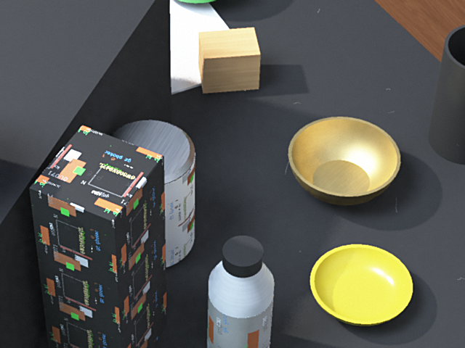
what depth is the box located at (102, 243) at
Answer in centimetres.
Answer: ~92.1 cm.
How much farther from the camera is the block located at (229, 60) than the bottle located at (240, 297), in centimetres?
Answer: ~25.6 cm.
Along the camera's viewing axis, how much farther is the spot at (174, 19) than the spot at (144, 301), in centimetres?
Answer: ~33.5 cm.
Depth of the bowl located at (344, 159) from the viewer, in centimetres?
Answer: ~121.1 cm.
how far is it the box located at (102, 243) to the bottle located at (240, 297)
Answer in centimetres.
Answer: ~12.5 cm.
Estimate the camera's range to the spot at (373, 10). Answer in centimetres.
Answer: ~136.7 cm.
